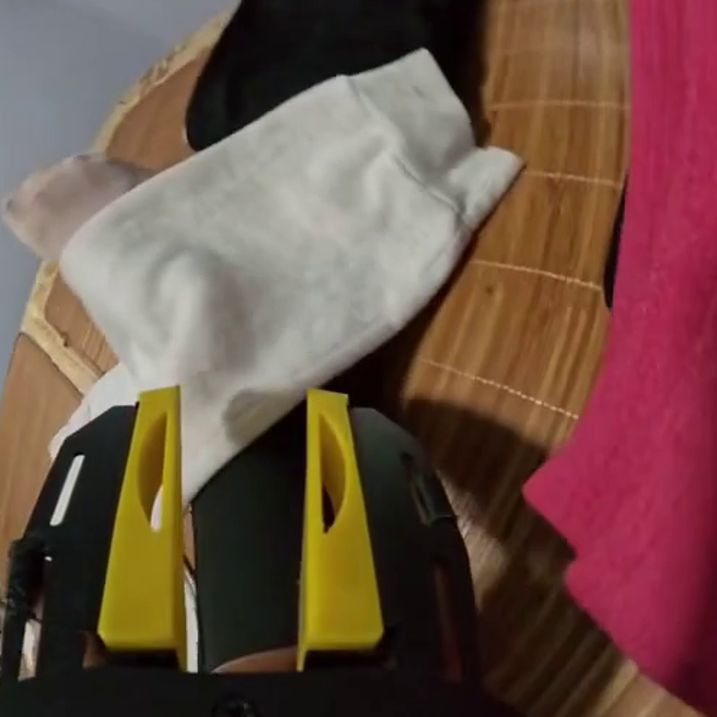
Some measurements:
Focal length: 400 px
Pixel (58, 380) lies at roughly 85.3 cm from the camera.
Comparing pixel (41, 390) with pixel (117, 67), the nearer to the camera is pixel (41, 390).
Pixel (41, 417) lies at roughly 88.0 cm from the camera.
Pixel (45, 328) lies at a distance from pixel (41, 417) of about 33.3 cm.
